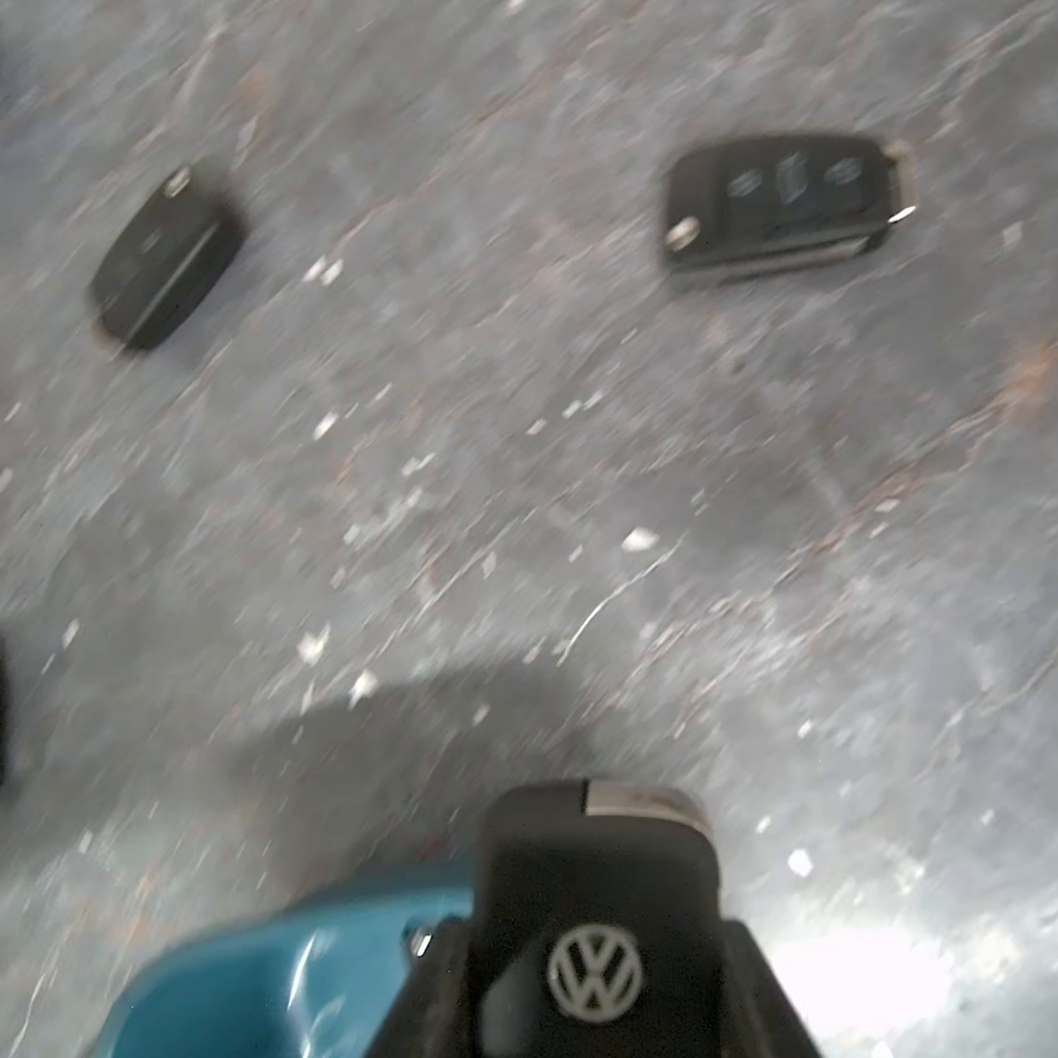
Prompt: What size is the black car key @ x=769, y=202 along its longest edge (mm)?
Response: about 68 millimetres

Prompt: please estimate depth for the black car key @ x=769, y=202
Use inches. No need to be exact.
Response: about 7 inches

